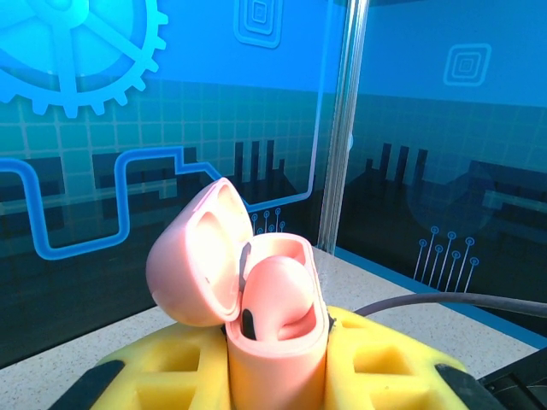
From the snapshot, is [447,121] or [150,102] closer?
[150,102]

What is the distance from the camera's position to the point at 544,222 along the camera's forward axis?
1.959 ft

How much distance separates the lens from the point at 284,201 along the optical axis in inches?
31.64

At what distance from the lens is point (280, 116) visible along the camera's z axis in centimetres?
72.2

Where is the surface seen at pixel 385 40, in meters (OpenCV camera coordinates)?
(0.253, -0.369, 0.743)

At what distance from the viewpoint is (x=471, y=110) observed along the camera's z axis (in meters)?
0.649

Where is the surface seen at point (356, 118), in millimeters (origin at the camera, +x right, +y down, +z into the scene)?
(209, -216, 831)

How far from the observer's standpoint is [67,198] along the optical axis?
18.64 inches

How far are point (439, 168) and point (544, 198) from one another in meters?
0.188

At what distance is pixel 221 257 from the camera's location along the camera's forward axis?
0.077 meters

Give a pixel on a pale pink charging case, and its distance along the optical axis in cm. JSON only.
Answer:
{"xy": [273, 350], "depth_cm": 6.6}

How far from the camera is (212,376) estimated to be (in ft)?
0.206

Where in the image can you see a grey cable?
[445,300]

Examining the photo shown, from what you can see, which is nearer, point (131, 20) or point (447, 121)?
point (131, 20)

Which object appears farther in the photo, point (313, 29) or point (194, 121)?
point (313, 29)

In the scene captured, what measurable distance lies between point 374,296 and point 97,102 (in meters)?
0.622

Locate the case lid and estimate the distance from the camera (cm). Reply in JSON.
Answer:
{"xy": [192, 256], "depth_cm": 5.8}

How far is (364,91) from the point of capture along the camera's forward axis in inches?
31.62

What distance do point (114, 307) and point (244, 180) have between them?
336 mm

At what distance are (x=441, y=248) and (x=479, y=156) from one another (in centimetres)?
21.3
